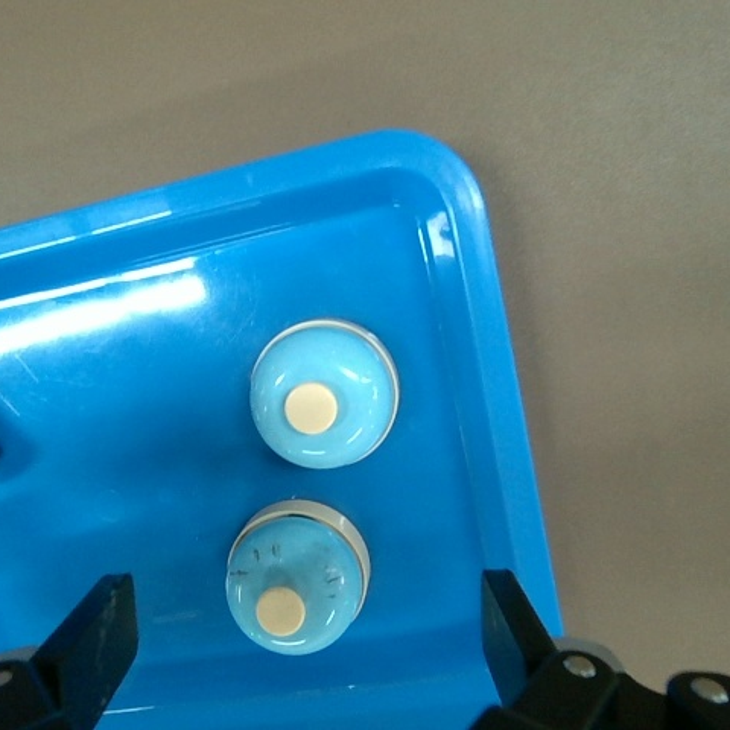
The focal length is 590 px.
Operator: Using the camera on the wrist, should the hand be nudged up or down to point right at the blue tray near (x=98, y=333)?
Robot: Move the hand up.
Operator: how much further forward from fingertips to the blue tray
Robot: Close to 117 millimeters.
Operator: Please say whether the blue tray lies to the right of the robot's hand.
Robot: no
